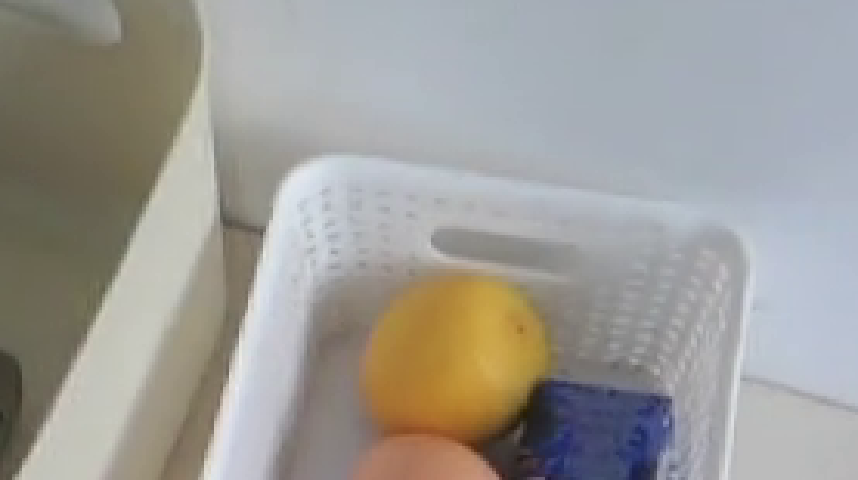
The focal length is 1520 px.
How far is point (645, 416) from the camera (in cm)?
47.9
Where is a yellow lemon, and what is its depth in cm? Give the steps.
Pixel: (459, 351)
Endpoints: (367, 345), (546, 367)
Apparent span = √((546 − 367)² + (367 − 345)²) = 180 px
Physical span ≈ 5.9 cm
Depth = focal length × physical span ÷ apparent span = 1520 × 5.9 ÷ 180 = 49.8 cm
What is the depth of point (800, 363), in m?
0.525
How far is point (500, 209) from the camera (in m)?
0.482
